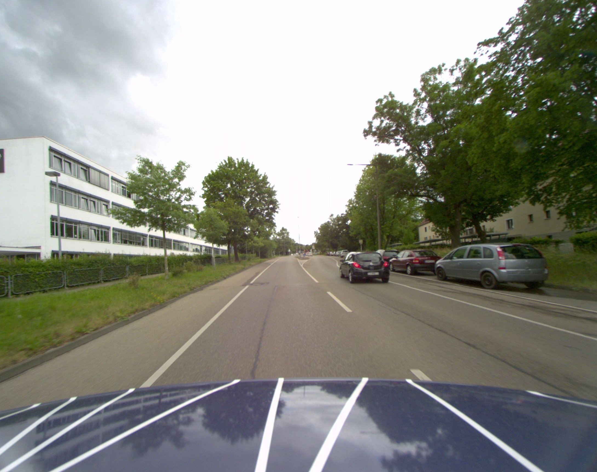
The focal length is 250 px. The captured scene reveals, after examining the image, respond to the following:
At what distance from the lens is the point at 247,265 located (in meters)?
26.6

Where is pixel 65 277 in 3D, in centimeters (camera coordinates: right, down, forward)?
(-1163, 208, 1144)

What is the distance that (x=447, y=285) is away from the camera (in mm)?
10878

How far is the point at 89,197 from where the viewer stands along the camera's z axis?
29924 millimetres

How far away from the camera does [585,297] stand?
8129 millimetres

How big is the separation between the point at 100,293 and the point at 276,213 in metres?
30.0

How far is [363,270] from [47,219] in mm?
31884

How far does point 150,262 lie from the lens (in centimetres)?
1945

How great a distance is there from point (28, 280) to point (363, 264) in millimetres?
14189

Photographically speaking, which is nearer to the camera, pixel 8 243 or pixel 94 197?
pixel 8 243

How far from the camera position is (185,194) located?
12087 mm

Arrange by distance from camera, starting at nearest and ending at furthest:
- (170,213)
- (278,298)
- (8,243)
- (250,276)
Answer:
1. (278,298)
2. (170,213)
3. (250,276)
4. (8,243)

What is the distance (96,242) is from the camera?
3008 cm

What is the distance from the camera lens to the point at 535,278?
27.7 feet

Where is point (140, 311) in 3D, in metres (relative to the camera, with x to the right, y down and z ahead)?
(-4.40, 2.08, 6.44)

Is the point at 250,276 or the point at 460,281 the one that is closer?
the point at 460,281

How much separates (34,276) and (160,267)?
11.1 metres

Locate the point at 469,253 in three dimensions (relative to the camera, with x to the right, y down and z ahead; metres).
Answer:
(6.61, 0.73, 10.20)

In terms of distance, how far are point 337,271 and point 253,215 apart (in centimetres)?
1981

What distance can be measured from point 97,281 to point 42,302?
29.2 feet

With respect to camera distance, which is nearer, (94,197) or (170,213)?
(170,213)

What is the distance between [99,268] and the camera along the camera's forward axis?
1382cm

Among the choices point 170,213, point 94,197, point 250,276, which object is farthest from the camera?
point 94,197
